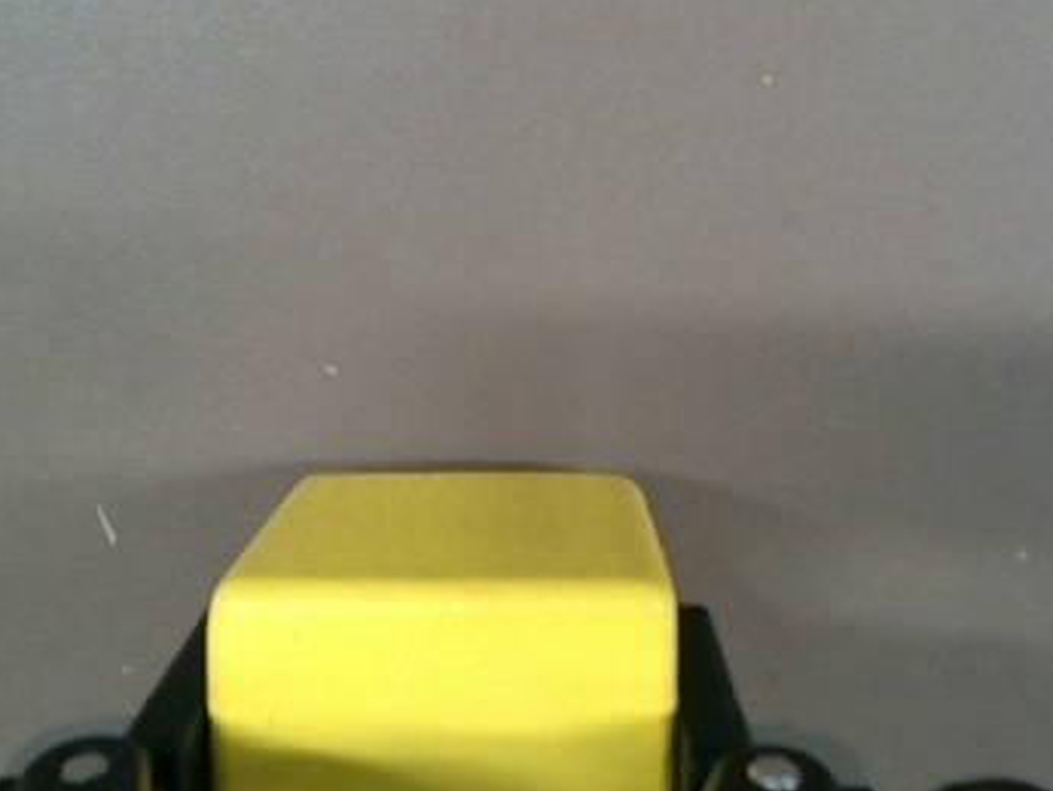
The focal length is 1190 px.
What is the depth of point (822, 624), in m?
0.18
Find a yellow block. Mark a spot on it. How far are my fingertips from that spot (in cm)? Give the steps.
Where the fingertips would meet: at (467, 670), depth: about 16.4 cm
Yellow block: at (447, 648), depth: about 12.5 cm
Forward = object depth - fingertip depth = 12.5 - 16.4 = -3.9 cm
Right of the fingertips: about 0.0 cm
Down from the fingertips: about -1.6 cm
Straight-line distance = sqrt(forward^2 + right^2 + down^2) = sqrt((-3.9)^2 + 0.0^2 + (-1.6)^2) = 4.2 cm
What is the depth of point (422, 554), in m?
0.14
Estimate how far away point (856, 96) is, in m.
0.17
